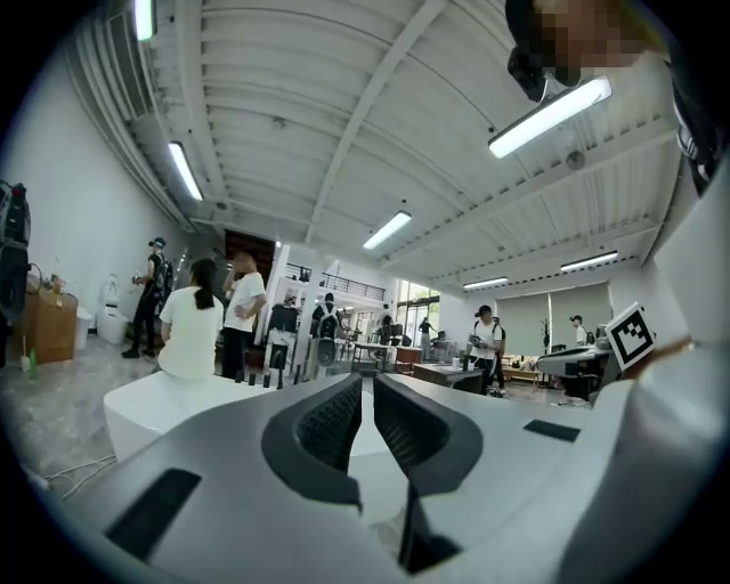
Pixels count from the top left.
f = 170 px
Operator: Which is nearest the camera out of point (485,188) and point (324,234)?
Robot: That's point (485,188).
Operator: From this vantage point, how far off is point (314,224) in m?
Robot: 2.68m from the camera.
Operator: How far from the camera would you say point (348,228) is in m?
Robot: About 3.04m.
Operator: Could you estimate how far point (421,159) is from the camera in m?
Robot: 1.48m, roughly.
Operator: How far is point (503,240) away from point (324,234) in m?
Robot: The distance is about 3.33m.
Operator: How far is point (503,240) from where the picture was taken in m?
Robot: It's roughly 2.46m from the lens.
